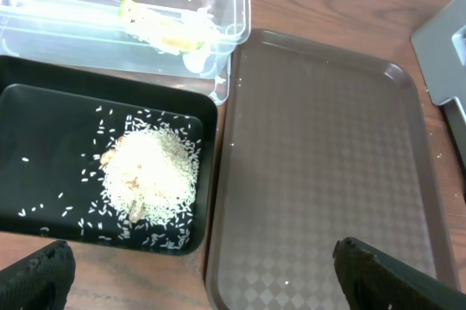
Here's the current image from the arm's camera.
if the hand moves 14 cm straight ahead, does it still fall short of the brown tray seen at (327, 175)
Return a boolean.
true

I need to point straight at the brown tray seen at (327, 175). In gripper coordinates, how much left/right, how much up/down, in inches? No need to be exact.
right by 6 in, then down by 4 in

